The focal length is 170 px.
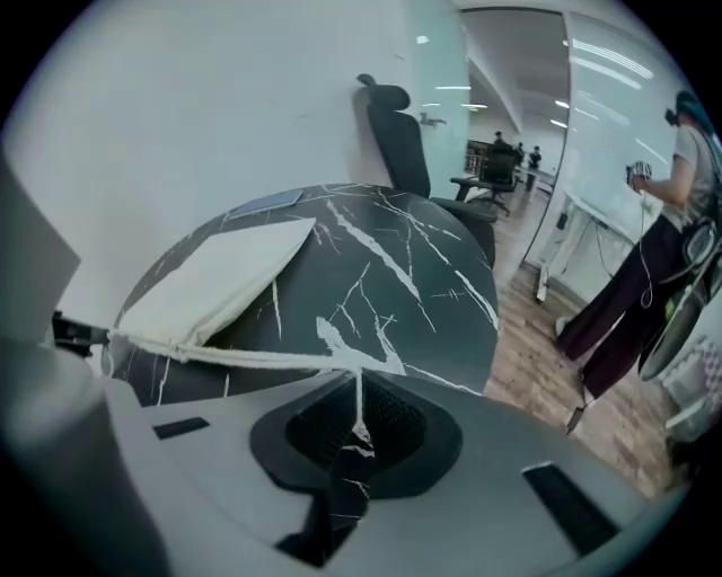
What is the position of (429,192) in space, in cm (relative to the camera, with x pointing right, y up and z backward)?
(42.8, 59.1, -91.9)

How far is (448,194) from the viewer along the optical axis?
1293 millimetres

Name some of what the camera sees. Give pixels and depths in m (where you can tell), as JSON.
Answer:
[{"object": "person", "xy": [665, 224]}, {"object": "black office chair", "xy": [395, 135], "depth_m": 0.588}, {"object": "bag", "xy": [214, 282]}, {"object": "cord", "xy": [261, 362]}]

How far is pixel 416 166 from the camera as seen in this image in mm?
762

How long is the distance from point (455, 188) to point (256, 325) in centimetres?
183.3

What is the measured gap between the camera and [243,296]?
0.162m

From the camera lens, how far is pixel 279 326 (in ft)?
0.501

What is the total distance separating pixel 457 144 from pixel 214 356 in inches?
74.21

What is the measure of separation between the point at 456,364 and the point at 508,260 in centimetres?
186.4

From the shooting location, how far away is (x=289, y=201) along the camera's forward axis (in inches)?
16.73

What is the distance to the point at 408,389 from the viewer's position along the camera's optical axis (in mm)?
74

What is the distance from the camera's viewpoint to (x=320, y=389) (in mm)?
76

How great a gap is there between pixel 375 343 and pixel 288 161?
0.765m

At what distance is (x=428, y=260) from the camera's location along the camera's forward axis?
0.205 metres

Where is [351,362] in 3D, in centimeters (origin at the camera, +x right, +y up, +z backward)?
(-0.7, -6.0, -12.9)

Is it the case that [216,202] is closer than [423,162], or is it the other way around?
[216,202]

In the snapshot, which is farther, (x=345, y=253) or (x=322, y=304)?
(x=345, y=253)

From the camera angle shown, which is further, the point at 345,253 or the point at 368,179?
the point at 368,179
